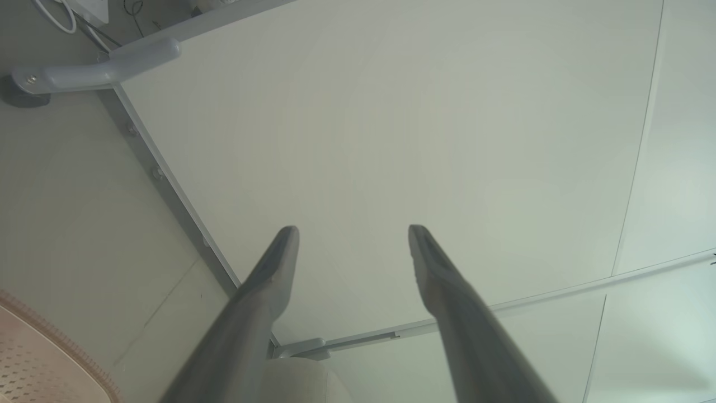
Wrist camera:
measured depth of point (374, 172) (inches): 25.8
measured depth of point (325, 157) (inches): 25.2
measured depth of point (315, 353) (inches): 38.7
measured depth of point (530, 109) (inches): 22.5
measured depth of point (158, 111) (inches): 23.3
